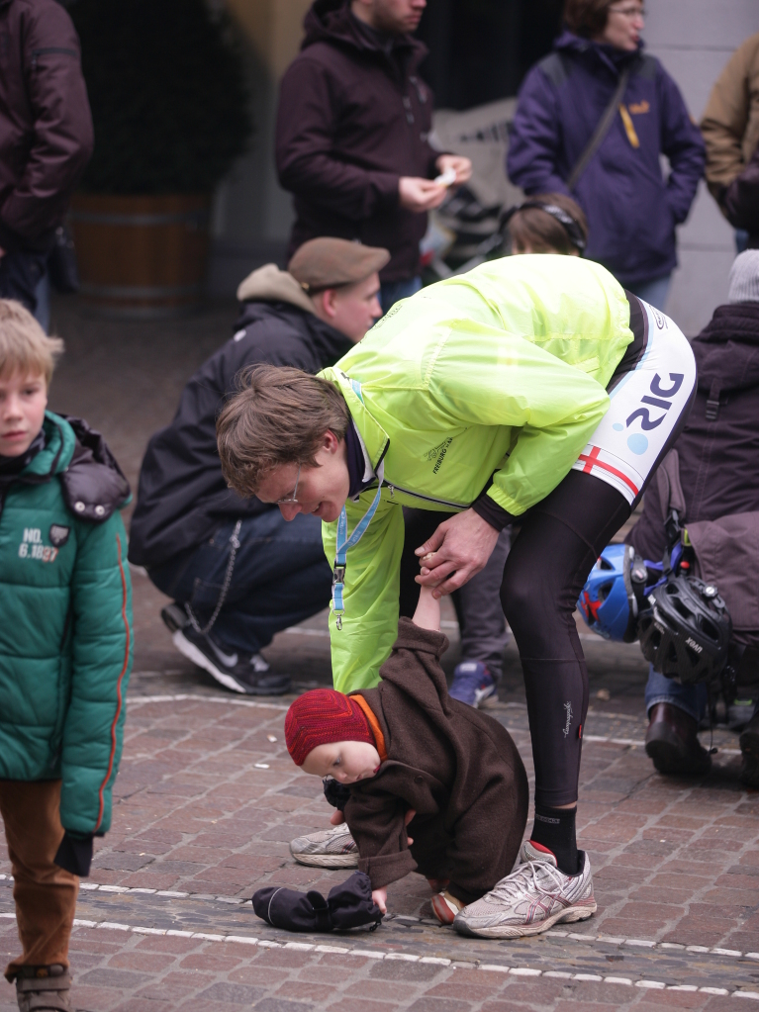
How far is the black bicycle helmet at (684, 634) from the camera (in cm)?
821.9
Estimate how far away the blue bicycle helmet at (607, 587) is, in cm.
864.8
